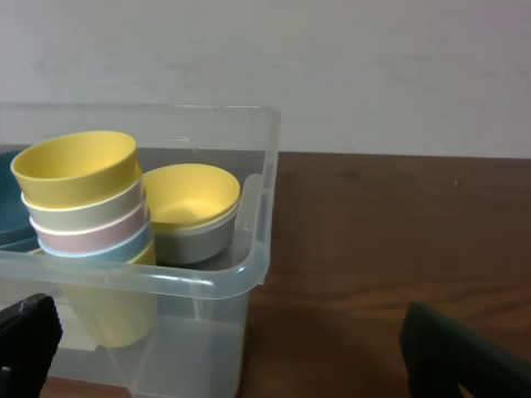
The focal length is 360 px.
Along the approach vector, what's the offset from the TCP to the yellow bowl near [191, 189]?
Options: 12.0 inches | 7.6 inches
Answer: 12.0 inches
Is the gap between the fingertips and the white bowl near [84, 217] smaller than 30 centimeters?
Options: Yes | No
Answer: Yes
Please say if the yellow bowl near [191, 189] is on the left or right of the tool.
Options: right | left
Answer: left
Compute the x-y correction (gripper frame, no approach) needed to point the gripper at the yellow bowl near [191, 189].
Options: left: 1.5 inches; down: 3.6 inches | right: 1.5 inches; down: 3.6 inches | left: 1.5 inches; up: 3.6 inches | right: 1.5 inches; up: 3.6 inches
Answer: left: 1.5 inches; down: 3.6 inches
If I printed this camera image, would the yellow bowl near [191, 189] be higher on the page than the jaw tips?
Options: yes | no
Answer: yes
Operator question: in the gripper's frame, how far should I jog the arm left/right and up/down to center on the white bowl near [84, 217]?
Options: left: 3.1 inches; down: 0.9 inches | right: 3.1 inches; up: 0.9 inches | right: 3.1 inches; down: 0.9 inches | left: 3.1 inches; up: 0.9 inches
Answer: left: 3.1 inches; down: 0.9 inches
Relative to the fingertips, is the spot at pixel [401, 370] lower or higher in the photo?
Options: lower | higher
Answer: lower
